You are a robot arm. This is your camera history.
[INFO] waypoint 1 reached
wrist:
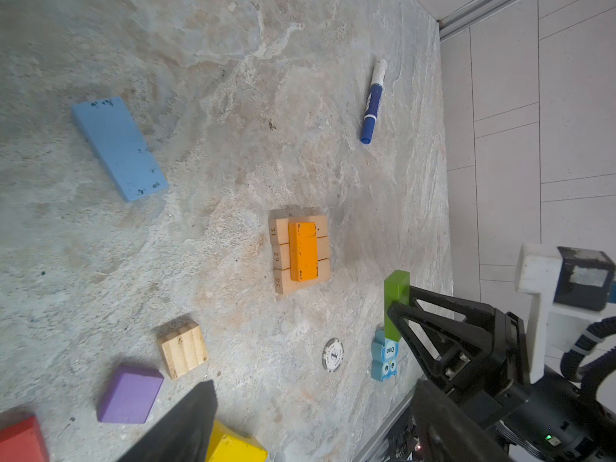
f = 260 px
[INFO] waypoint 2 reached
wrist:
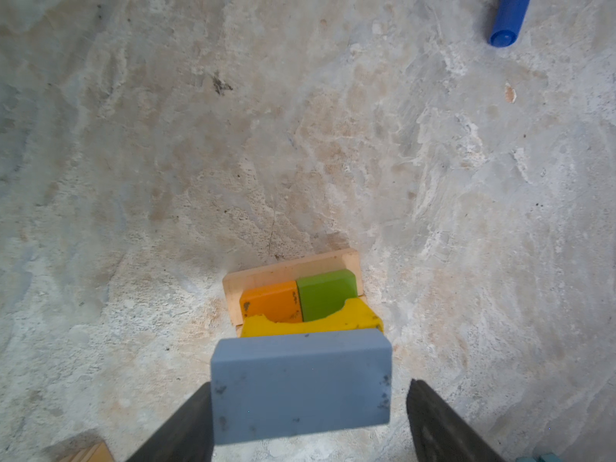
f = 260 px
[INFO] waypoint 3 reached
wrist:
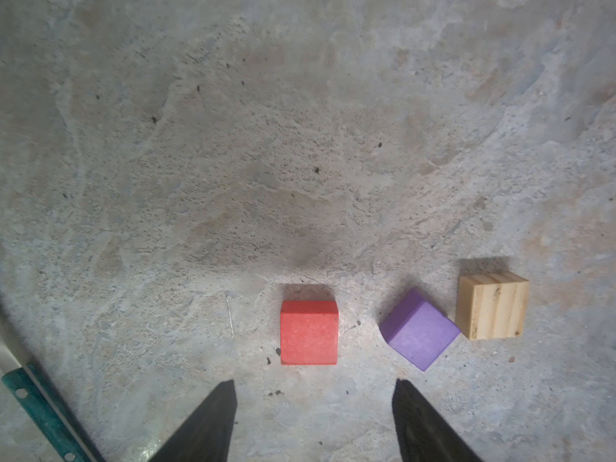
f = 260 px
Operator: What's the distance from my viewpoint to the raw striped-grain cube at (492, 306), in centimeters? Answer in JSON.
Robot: {"estimate_cm": 13}
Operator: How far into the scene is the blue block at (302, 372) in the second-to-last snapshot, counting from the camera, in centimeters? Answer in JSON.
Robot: {"estimate_cm": 8}
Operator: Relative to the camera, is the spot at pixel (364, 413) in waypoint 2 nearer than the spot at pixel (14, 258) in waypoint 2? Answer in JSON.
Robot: {"estimate": true}
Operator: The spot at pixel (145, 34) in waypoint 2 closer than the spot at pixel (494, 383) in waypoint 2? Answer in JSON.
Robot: {"estimate": true}
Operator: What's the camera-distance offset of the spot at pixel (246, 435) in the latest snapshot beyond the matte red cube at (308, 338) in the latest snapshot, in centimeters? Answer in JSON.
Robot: {"estimate_cm": 3}
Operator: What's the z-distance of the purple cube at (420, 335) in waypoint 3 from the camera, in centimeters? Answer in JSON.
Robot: {"estimate_cm": 13}
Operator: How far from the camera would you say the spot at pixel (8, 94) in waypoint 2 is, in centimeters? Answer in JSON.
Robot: {"estimate_cm": 13}
